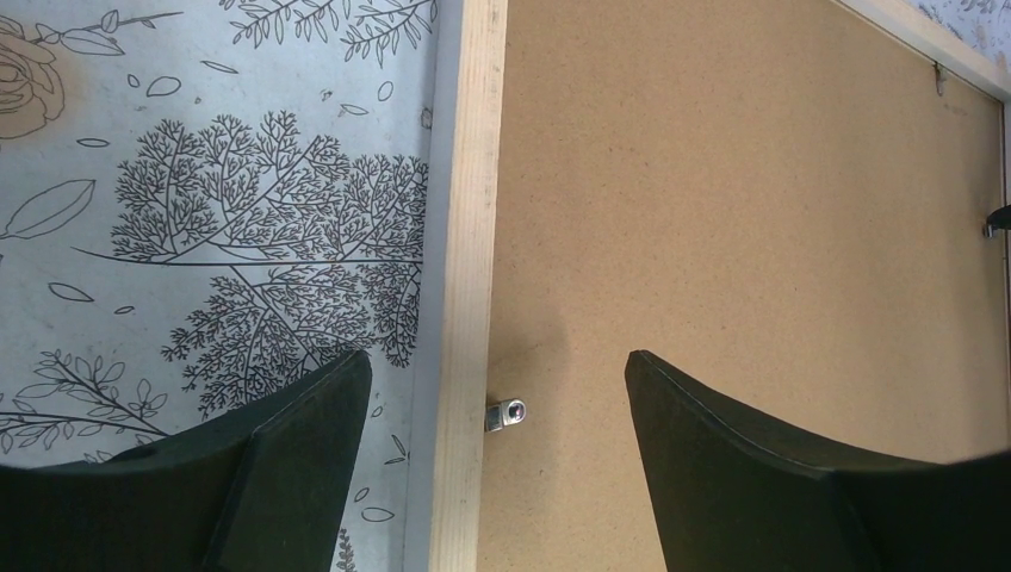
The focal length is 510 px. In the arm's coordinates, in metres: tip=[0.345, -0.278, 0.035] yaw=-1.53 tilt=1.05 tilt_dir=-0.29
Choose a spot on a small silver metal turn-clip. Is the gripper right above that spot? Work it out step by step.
Small silver metal turn-clip: pixel (507, 411)
Going straight down, the gripper lands at: (476, 354)
Error right in the image ≈ 0.013 m
Error up in the image ≈ -0.020 m
Image right, in the arm's axes = (cos(yaw), sin(yaw)) = (cos(-1.53), sin(-1.53)) = (0.041, -0.999)
Image up, in the arm's axes = (-sin(yaw), cos(yaw)) = (0.999, 0.041)
Move = error right · image right + error up · image up = 0.013 · (0.041, -0.999) + (-0.020) · (0.999, 0.041) = (-0.019, -0.014) m
New position = tip + move = (0.345, -0.278) + (-0.019, -0.014) = (0.326, -0.292) m
Distance to move = √((-0.019)² + (-0.014)²) = 0.024 m
Lined up (within 0.02 m)? 0.024 ≥ 0.02, so no
